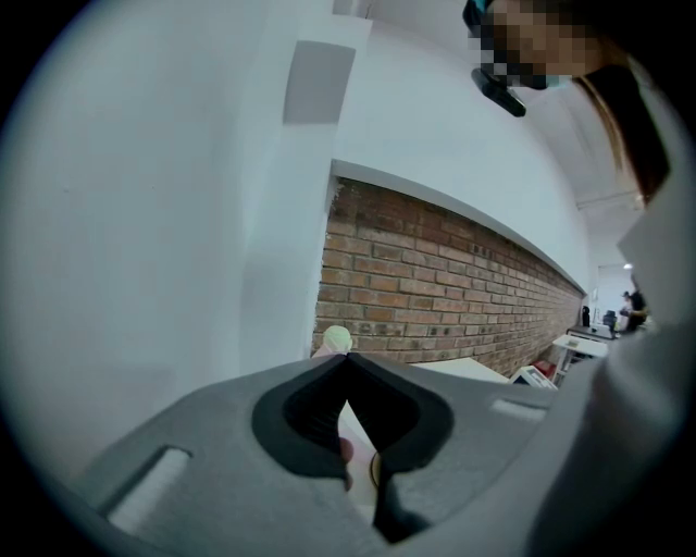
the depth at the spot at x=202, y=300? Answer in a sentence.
The distance from the camera to the spot at x=202, y=300 is 0.224 m.
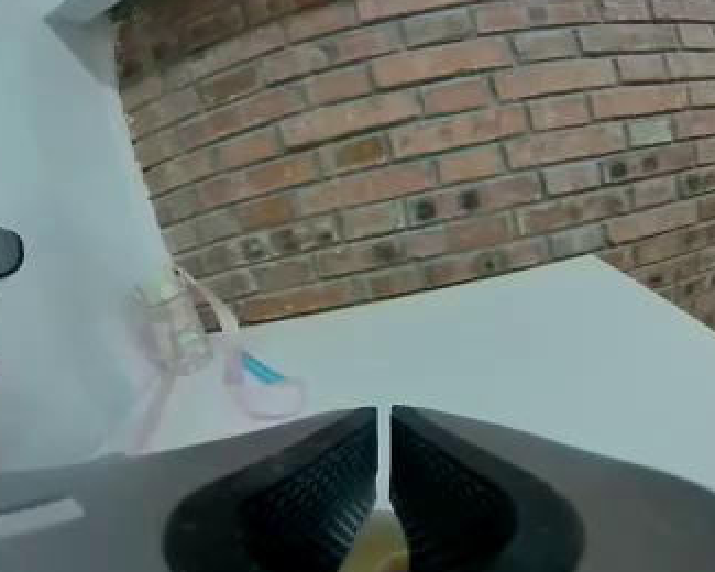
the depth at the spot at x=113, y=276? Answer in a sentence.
The distance from the camera to the spot at x=113, y=276 is 0.510 m.
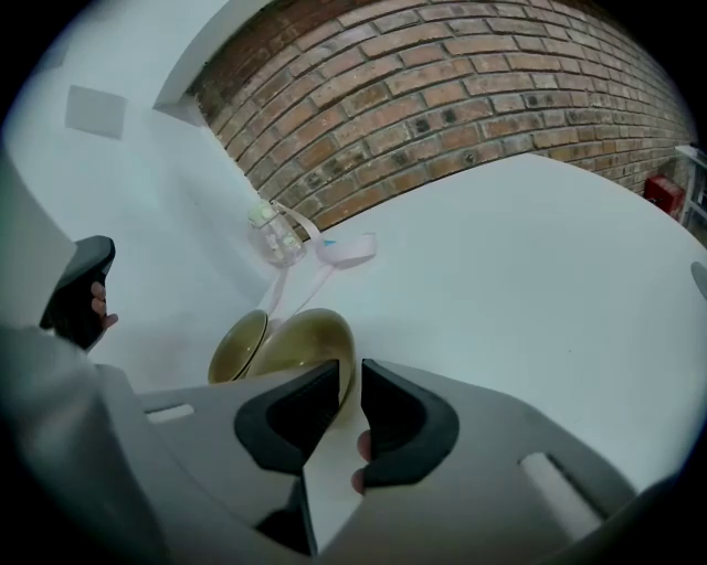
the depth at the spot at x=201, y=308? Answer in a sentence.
The distance from the camera to the spot at x=201, y=308 is 0.391 m.
